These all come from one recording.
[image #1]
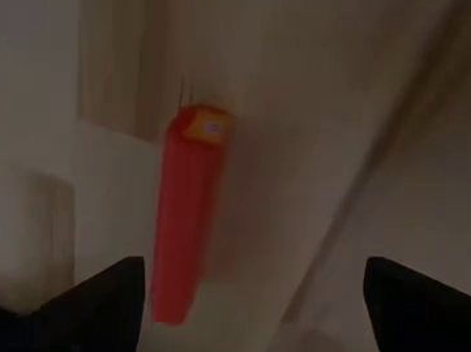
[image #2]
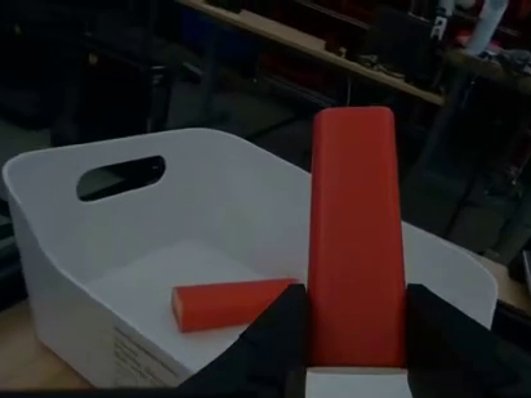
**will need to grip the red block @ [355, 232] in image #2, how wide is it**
24 millimeters wide.

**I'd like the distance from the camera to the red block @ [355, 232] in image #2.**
About 107 millimeters from the camera.

